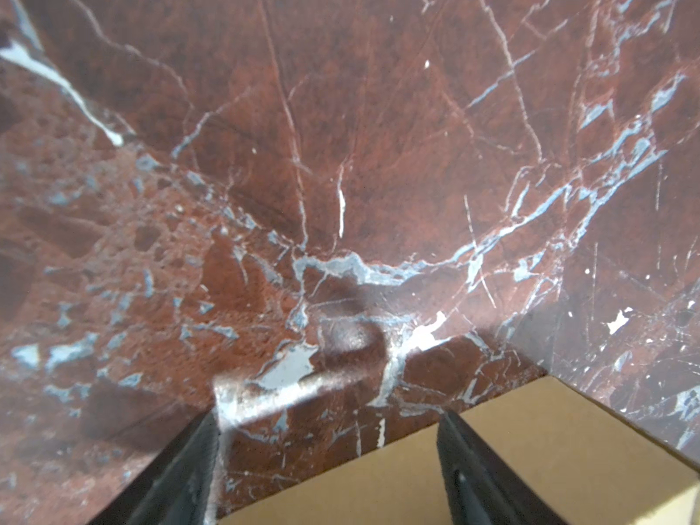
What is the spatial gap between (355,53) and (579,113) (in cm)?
8.7

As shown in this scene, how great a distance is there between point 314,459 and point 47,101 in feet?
0.420

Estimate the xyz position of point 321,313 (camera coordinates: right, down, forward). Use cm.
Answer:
(-1.0, 1.6, 9.8)

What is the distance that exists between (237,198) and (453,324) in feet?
0.294

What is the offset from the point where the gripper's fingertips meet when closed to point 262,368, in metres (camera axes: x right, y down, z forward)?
(-0.021, -0.018, 0.001)

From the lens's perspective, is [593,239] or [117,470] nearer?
[117,470]

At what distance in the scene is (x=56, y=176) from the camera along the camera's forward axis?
66 mm

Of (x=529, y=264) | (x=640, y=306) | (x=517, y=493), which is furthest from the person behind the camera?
(x=640, y=306)

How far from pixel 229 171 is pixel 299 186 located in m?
0.020

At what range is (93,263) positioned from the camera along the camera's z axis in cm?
7.2

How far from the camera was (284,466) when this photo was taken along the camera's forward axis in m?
0.107

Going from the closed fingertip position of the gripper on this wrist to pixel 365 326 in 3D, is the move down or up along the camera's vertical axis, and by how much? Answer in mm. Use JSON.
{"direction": "up", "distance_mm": 29}

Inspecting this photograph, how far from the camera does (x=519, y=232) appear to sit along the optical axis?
11.8cm

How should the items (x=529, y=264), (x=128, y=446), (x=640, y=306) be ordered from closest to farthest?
1. (x=128, y=446)
2. (x=529, y=264)
3. (x=640, y=306)

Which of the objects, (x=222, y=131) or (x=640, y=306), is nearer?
(x=222, y=131)

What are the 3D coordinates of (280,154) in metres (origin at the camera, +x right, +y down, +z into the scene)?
(-0.020, -0.029, 0.082)

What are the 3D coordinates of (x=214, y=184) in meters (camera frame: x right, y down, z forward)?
(-0.037, -0.020, 0.078)

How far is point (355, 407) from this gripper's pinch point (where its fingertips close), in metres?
0.020

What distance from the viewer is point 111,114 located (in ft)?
0.219

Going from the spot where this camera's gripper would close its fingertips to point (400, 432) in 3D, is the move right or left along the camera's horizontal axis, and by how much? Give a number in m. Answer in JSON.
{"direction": "right", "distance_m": 0.028}

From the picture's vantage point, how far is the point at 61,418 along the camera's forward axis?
78mm

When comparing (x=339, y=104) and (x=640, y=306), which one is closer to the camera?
(x=339, y=104)

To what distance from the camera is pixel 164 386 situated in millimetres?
86

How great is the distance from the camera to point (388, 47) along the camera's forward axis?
0.281ft

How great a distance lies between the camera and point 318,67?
8.0 centimetres

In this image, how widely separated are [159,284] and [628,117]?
176 mm

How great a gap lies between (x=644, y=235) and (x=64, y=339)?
22.1 centimetres
